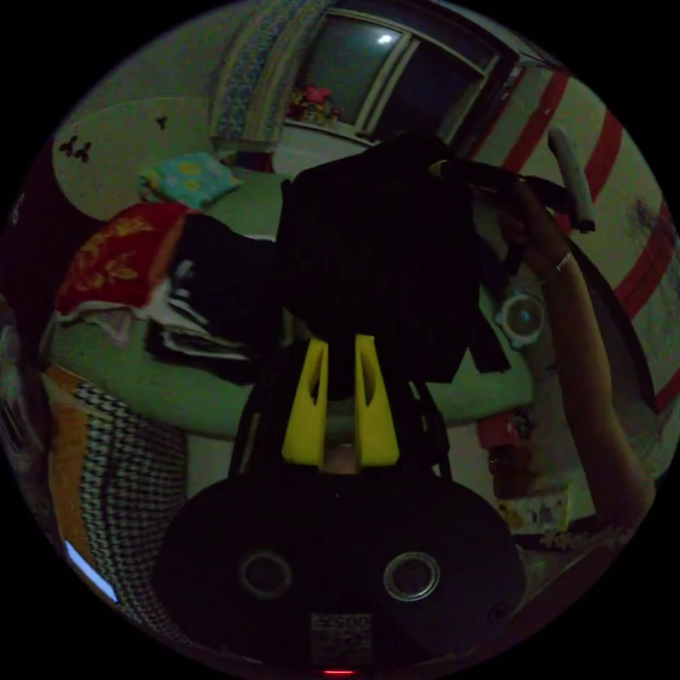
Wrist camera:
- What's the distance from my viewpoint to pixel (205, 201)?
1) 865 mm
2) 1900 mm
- 1
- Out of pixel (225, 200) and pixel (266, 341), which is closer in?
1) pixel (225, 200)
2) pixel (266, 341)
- 2
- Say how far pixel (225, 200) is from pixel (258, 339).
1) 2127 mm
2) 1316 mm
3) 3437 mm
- 2
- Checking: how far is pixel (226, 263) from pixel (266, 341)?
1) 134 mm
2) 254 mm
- 2
